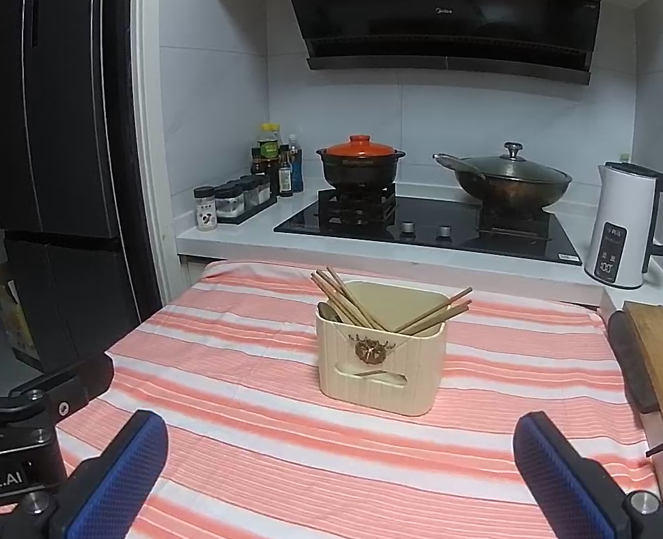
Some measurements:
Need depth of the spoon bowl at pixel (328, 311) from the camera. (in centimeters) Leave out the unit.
55.2
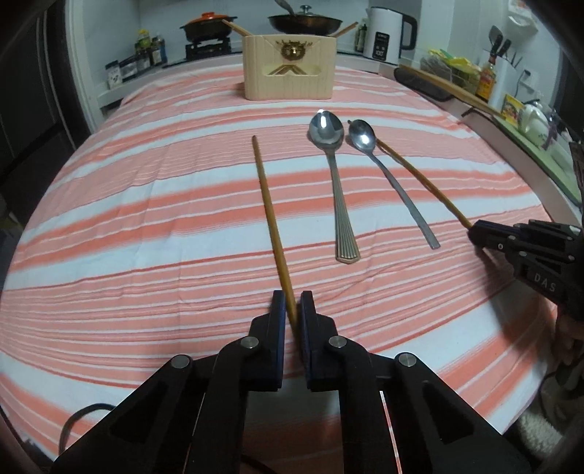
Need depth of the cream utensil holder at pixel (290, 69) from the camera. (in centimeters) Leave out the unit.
29.5
